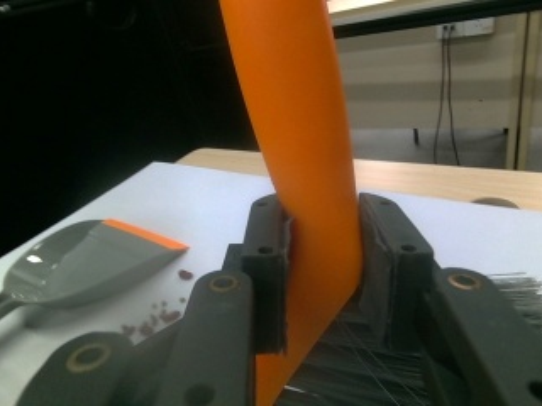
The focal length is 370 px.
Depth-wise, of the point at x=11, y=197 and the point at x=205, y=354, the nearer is the point at x=205, y=354.
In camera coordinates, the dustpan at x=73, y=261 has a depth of 17.7 inches.
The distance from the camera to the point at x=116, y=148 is 41.3 inches.
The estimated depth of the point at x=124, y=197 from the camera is 22.9 inches.
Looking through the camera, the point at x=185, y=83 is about 47.8 inches away.
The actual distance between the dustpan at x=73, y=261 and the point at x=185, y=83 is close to 35.2 inches.
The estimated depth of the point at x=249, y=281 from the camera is 2.7 inches.
